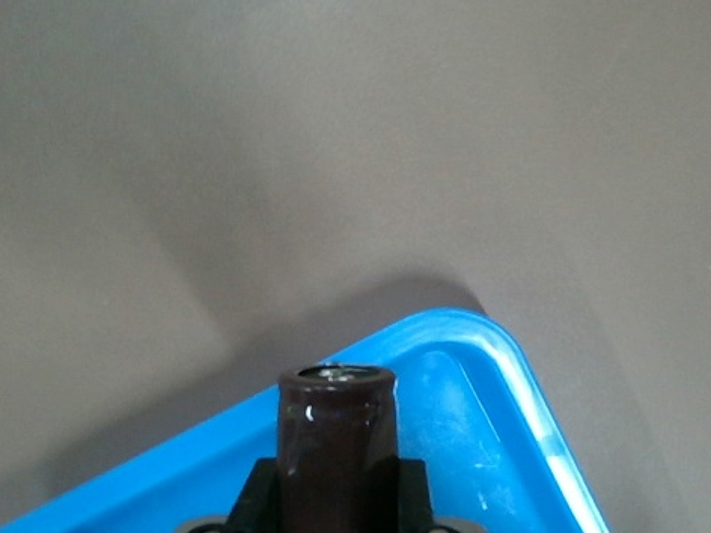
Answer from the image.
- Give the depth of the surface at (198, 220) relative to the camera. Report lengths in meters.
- 0.254 m.
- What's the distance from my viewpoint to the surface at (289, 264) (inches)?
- 10.1 in.
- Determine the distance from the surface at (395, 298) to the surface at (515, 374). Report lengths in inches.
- 2.4 in.
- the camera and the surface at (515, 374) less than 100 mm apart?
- No.
